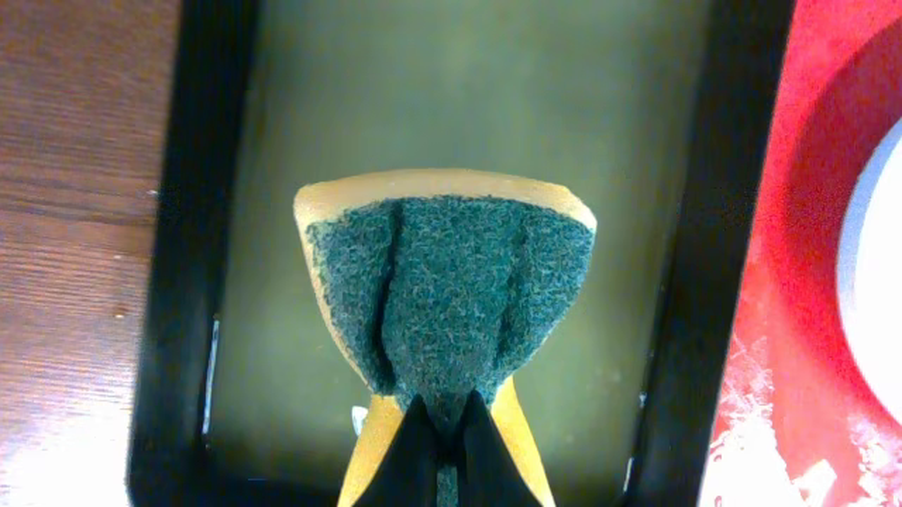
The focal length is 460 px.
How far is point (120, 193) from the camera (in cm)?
18.4
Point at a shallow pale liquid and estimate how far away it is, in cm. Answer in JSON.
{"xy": [537, 89], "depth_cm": 18.1}
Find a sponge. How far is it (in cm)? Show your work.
Position in the image: (448, 248)
Edges: (346, 355), (500, 175)
Apparent size = √((500 - 346)² + (355 - 175)²) = 237 px
Actual size ≈ 4.5 cm
Distance from the camera = focal length × actual size / apparent size = 460 × 4.5 / 237 = 8.7 cm
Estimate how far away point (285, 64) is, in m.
0.179
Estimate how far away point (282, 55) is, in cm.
17.9
